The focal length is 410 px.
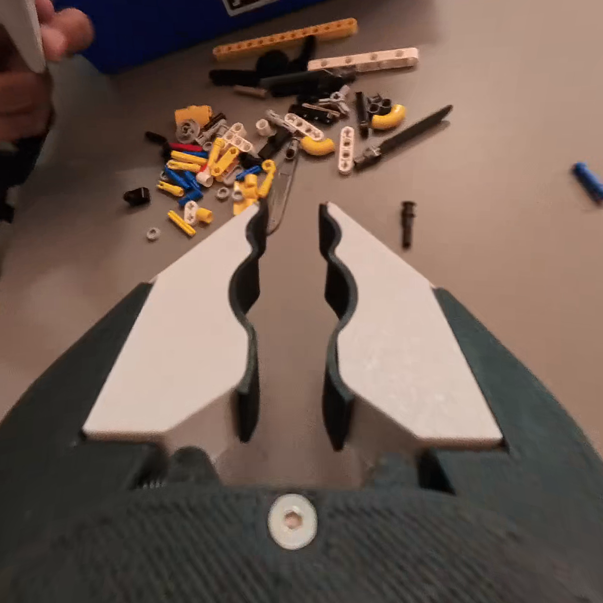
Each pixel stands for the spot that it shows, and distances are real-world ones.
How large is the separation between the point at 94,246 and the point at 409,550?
25.7 cm

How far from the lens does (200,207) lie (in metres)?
0.24

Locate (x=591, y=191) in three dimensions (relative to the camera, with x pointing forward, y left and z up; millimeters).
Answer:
(200, -145, 59)

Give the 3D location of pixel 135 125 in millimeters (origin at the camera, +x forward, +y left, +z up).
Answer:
(275, 122, 132)

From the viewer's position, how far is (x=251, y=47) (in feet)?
0.86

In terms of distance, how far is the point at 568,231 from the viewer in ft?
0.65

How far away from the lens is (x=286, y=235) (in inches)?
9.02

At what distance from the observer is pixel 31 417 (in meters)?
0.07

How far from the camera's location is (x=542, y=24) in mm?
227

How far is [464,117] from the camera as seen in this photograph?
22.3 cm

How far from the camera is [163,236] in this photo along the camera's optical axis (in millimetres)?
245

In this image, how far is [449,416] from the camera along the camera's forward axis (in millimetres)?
71

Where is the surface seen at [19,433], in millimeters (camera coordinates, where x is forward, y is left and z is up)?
(67, 44, -19)
